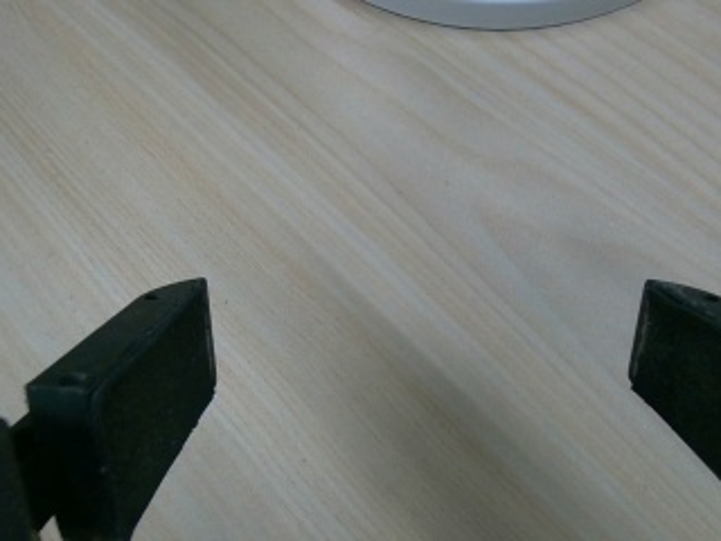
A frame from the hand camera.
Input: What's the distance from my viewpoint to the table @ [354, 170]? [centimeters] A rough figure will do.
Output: The depth is 17 centimeters.
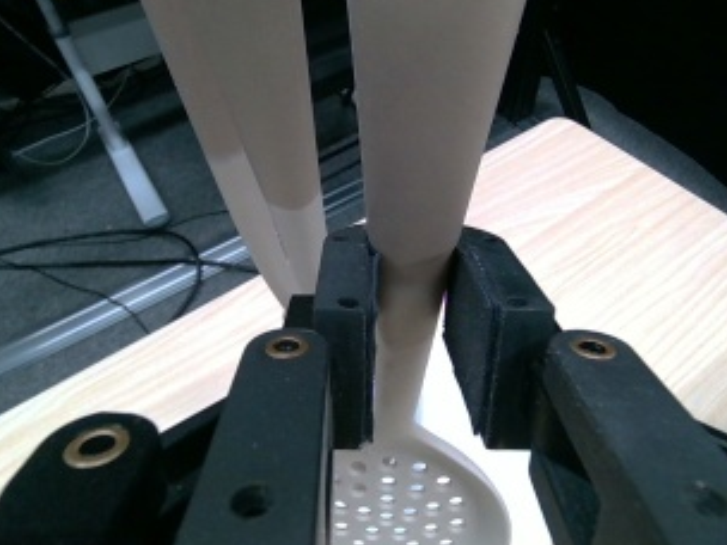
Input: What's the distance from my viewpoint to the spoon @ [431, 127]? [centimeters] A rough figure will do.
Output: The depth is 8 centimeters.
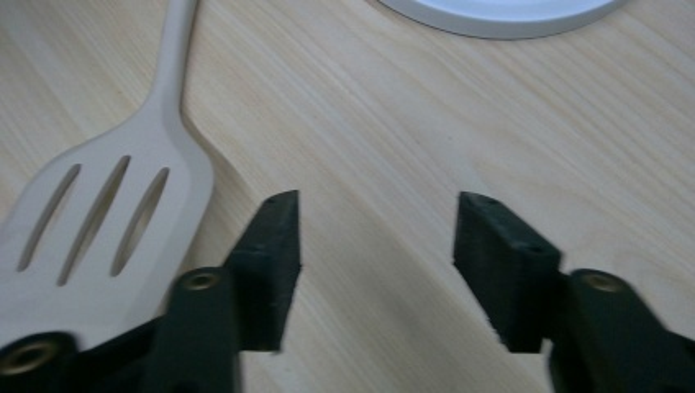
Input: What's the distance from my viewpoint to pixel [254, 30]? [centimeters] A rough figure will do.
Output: The depth is 19 centimeters.
